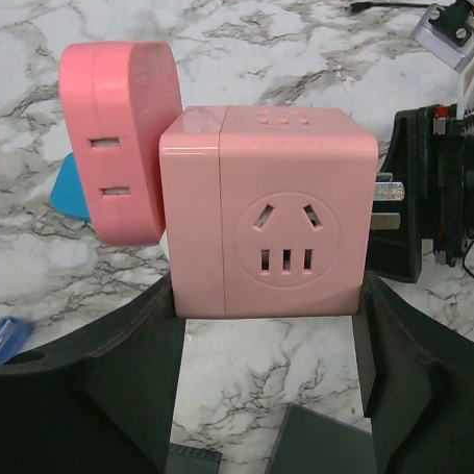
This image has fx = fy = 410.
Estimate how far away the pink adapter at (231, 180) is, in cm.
10.6
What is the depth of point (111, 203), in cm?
10.5
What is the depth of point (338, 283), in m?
0.125
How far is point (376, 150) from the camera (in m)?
0.110
